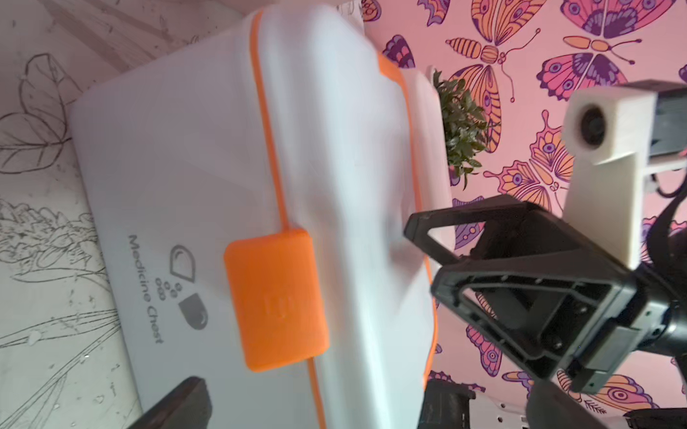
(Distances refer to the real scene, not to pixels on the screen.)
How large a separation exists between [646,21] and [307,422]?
765mm

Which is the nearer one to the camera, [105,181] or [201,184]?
[201,184]

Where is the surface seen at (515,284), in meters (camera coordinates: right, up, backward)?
(0.083, -0.032, -0.151)

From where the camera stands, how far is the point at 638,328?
14.4 cm

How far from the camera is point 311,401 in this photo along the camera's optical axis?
14.7 centimetres

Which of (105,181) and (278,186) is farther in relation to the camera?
(105,181)

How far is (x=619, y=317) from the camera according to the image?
0.15 m

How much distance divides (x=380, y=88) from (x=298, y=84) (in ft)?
0.22

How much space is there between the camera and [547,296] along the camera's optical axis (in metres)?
0.16

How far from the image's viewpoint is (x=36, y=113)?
0.17m

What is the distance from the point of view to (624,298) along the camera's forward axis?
0.14 meters

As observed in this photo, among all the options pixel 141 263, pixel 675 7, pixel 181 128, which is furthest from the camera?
pixel 675 7

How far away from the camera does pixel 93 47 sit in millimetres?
200

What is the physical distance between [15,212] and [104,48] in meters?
0.10

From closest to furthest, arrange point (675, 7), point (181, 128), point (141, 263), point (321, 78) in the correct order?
point (321, 78)
point (181, 128)
point (141, 263)
point (675, 7)

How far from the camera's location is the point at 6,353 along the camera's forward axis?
15.7 centimetres

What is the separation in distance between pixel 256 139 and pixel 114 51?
14.5 cm

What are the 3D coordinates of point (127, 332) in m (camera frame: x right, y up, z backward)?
(-0.120, -0.062, -0.195)

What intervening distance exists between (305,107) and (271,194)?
3.5 cm

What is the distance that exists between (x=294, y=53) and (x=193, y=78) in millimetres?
48

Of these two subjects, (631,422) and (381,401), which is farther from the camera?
(631,422)

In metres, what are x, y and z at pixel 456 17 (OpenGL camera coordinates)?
(0.229, 0.372, -0.638)

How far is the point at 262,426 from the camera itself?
16.5cm
